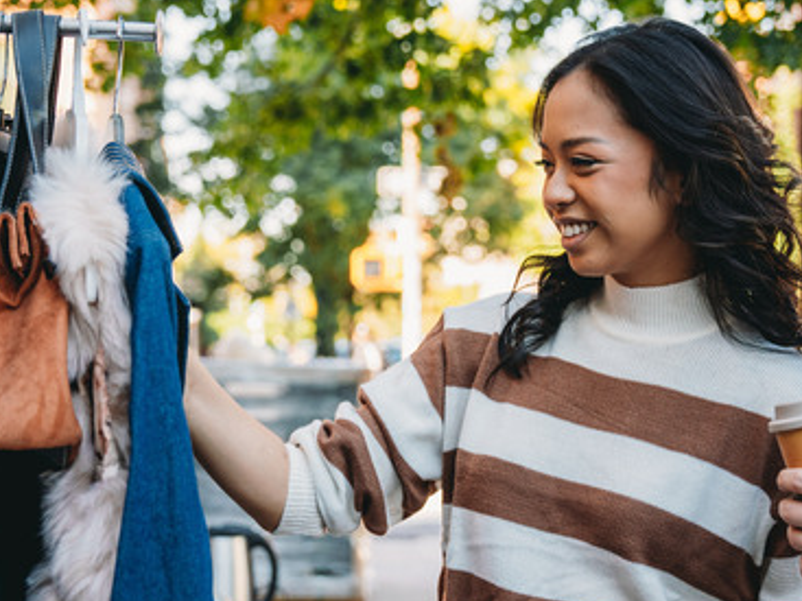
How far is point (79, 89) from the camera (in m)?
1.563
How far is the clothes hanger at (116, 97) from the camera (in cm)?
161.9
